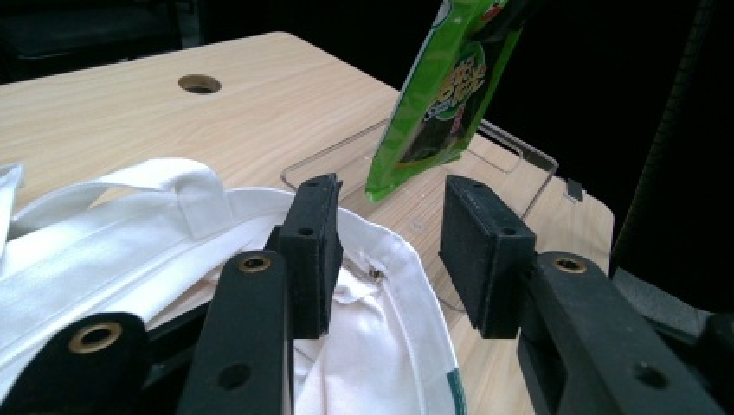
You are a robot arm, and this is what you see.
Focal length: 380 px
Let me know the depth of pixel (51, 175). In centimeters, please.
30.4 cm

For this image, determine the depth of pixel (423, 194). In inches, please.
16.7 in

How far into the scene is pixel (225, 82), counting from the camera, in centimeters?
48.1 cm

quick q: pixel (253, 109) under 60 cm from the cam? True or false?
true

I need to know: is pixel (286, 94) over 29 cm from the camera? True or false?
true

